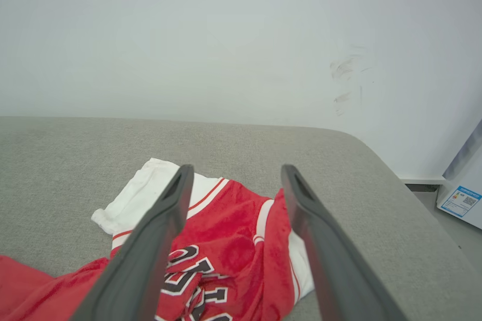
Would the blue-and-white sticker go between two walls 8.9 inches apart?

Yes.

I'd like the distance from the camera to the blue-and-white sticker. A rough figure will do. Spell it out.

Twenty-seven inches.

